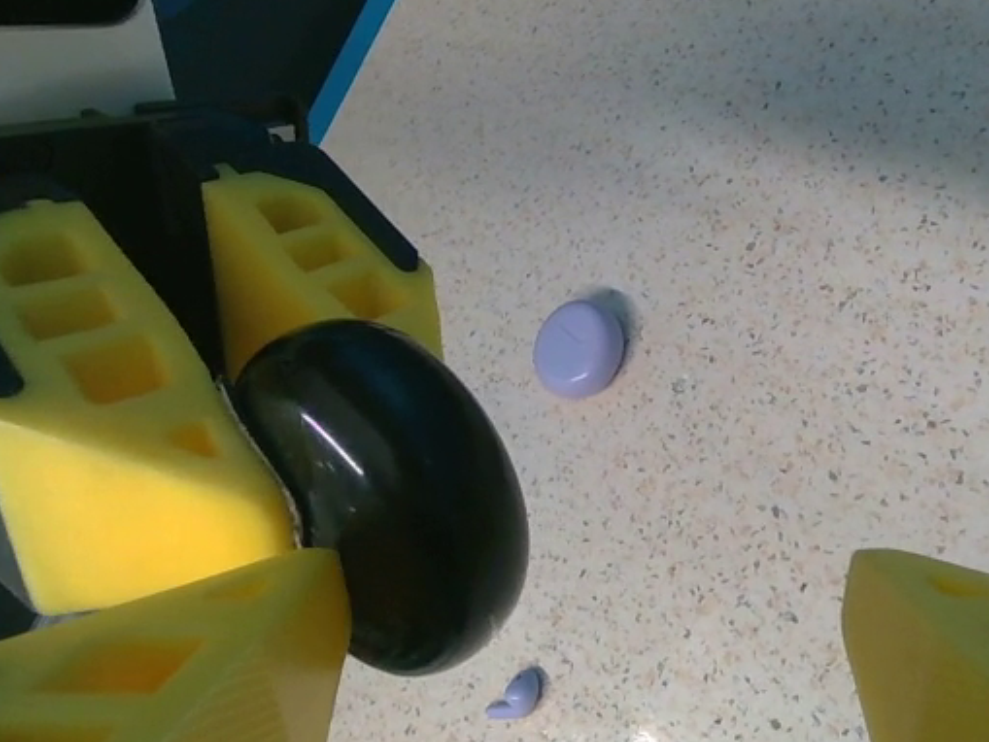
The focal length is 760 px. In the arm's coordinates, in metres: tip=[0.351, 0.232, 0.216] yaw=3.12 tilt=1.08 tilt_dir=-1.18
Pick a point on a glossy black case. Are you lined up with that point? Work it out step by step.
Glossy black case: at (397, 492)
Spot straight below the gripper: (984, 652)
Offset right in the image ≈ -0.011 m
Offset up in the image ≈ 0.009 m
Image right, in the arm's axes = (cos(yaw), sin(yaw)) = (cos(3.12), sin(3.12)) = (-1.000, 0.022)
Image up, in the arm's axes = (-sin(yaw), cos(yaw)) = (-0.022, -1.000)
Move = offset right × image right + offset up × image up = -0.011 × (-1.000, 0.022) + 0.009 × (-0.022, -1.000) = (0.011, -0.009) m
New position = tip + move = (0.351, 0.232) + (0.011, -0.009) = (0.362, 0.223) m
Distance to move = √(0.011² + (-0.009)²) = 0.014 m
Lined up (within 0.02 m)? 0.014 < 0.02, so yes
